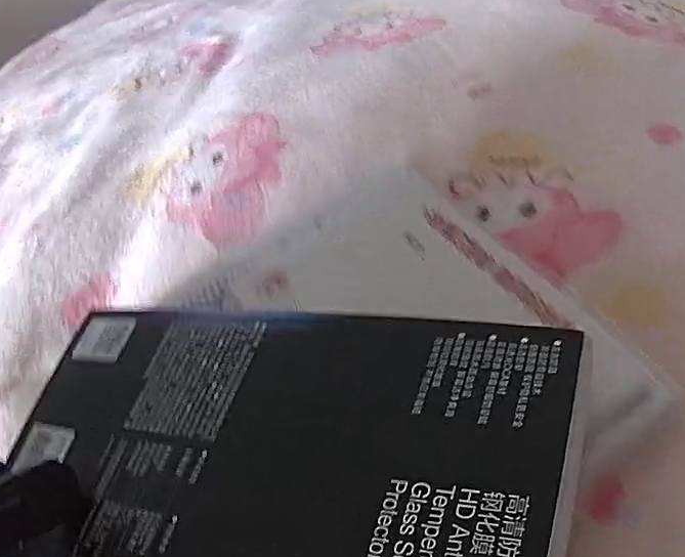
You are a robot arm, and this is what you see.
What distance is there between the box seen at (336,473) and point (370,339)?
40 mm
Compared with point (288,497), is point (495,146) farther from the camera?
yes
Give me the range from the camera to point (190,424).
162 mm
Check whether the box seen at (336,473) lies at a greater depth than point (638,228).
no
Range to point (370,339)?
165 mm
Could you tell me how far apart point (157,468) and point (166,90) really are?
347 mm
Point (157,468) is it farther from camera than point (166,90)?
no
